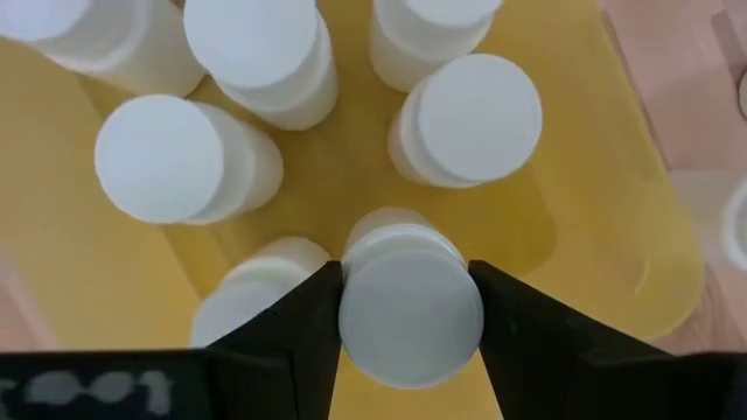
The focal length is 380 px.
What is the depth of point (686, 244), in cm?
11.6
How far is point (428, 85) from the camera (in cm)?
10.3
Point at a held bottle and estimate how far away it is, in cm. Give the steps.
Location: (410, 306)
Endpoints: (341, 298), (481, 298)
Span in pixels = 481 - 341 = 140 px
True span ≈ 3.4 cm
Distance = focal length * true span / span in pixels = 380 * 3.4 / 140 = 9.2 cm
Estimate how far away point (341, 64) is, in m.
0.170
